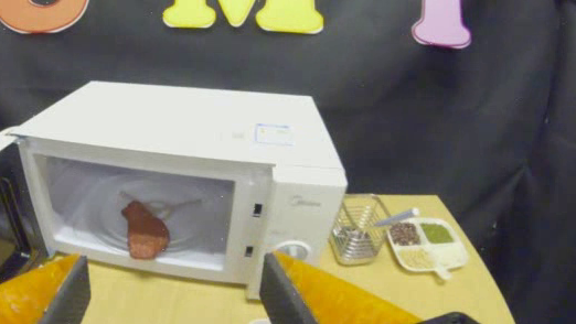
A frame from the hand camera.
Along the optical axis, what's the offset from point (43, 238) to point (400, 147)?
Answer:
~18.6 in.
Along the optical axis, what's the offset from point (46, 111) to point (93, 41)?
Answer:
~10.1 in.
Along the optical axis, what's the offset from point (152, 279) to point (363, 227)?
Answer:
~4.6 in.
For this image, is point (329, 261) less than 40 in away from the camera? Answer yes or no.
Answer:
Yes.
